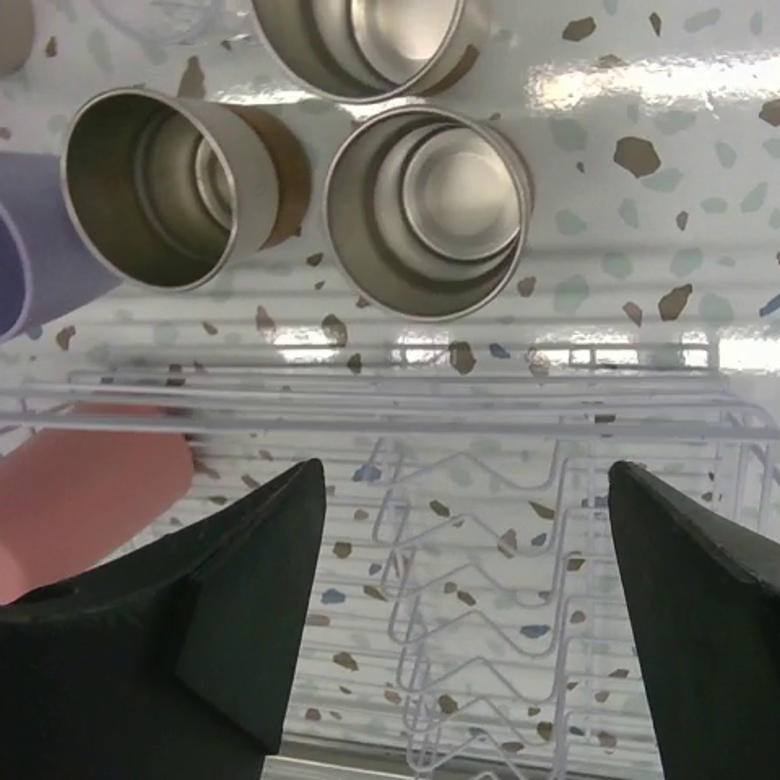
At what distance from the camera does the steel cups near 166,171 appear?
11.9 inches.
is the steel cups near 166,171 left of the jaws
Yes or no?
Yes.
